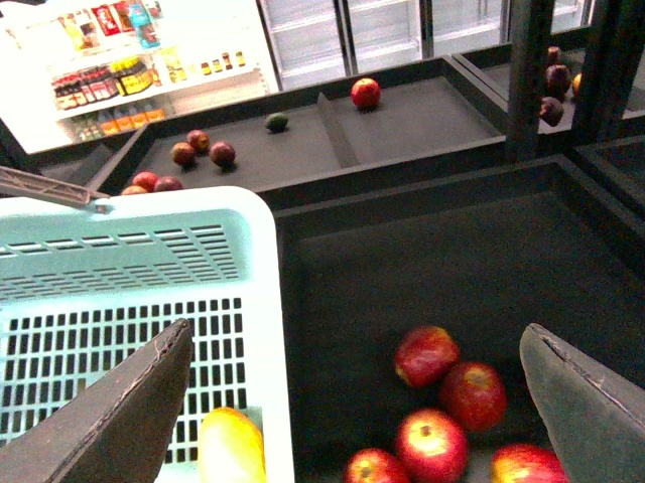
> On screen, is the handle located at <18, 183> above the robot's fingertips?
Yes.
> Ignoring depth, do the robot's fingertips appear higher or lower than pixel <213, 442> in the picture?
The robot's fingertips are higher in the picture.
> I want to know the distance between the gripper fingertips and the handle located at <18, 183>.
Close to 25.6 cm.
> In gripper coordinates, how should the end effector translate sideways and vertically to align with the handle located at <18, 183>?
To center the handle located at <18, 183> on the tool axis, the gripper moves 19.9 cm to the left and 2.1 cm down.
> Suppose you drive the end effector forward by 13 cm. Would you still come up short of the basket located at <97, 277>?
Yes.
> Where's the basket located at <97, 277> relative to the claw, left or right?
Easy: left.
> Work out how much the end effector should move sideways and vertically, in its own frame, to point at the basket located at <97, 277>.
You'd move 24.2 cm to the left and 16.5 cm down.
